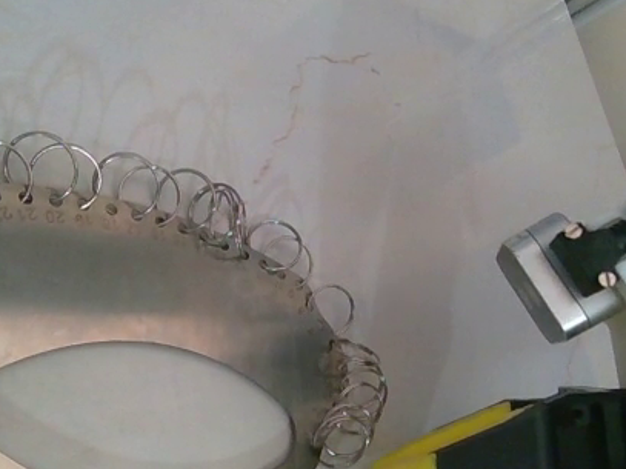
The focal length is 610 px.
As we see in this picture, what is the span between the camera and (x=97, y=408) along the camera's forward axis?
0.181 m

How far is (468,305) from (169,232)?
7.68 inches

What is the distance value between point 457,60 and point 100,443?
37.9 cm

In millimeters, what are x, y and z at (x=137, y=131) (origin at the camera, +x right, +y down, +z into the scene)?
(-68, -39, 233)

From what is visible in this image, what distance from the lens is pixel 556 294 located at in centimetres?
21.3

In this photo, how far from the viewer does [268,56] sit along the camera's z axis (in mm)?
307

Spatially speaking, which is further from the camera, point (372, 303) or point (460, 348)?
point (460, 348)

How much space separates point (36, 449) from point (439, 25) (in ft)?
1.314

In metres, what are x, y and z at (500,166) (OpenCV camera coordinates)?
(0.134, -0.048, 0.447)

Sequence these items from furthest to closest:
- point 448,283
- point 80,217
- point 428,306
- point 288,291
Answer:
1. point 448,283
2. point 428,306
3. point 288,291
4. point 80,217

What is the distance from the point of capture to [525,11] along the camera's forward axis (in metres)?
0.605

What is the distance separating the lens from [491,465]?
0.181m

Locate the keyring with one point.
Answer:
(99,289)

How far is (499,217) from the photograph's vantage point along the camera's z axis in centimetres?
41.7

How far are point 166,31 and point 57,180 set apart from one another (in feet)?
0.312

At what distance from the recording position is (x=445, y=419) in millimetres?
298

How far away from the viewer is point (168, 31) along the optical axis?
10.43 inches

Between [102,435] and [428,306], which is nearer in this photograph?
[102,435]
